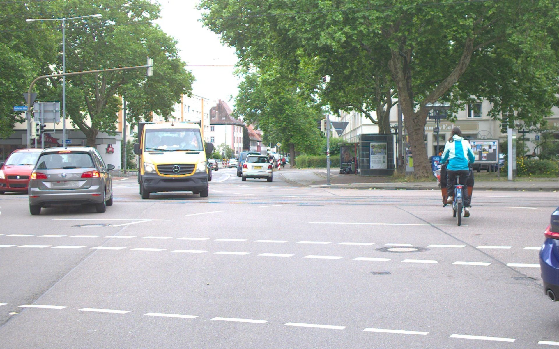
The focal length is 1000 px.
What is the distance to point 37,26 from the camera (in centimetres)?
6924

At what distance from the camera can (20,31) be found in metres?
68.4

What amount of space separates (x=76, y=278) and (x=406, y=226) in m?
8.36

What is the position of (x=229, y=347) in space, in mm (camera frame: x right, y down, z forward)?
(-383, 1387, 7895)

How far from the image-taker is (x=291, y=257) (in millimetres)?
13926

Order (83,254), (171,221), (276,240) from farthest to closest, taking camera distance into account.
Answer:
1. (171,221)
2. (276,240)
3. (83,254)

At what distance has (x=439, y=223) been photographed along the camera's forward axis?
19.1 m

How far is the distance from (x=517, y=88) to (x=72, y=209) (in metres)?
35.0

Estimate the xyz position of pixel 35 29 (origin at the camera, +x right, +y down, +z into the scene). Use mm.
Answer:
(-16701, -9712, 68834)

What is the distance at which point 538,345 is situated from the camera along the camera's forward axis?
797 centimetres

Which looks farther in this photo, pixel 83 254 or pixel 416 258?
pixel 83 254

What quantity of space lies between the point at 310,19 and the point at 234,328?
37124mm

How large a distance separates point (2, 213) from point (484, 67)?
1503 inches

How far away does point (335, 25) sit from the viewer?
44591 millimetres

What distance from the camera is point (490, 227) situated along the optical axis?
1805 centimetres

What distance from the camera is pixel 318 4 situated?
45.3 meters

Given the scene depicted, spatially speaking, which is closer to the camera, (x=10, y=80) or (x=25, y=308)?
(x=25, y=308)

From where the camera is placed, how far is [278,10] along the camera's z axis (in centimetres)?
4707

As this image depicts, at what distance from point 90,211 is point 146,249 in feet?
30.0

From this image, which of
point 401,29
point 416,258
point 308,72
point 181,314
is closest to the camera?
point 181,314

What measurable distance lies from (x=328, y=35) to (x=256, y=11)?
4.70m

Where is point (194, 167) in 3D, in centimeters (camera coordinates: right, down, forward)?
(-241, -11, 2902)

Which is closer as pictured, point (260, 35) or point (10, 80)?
point (260, 35)
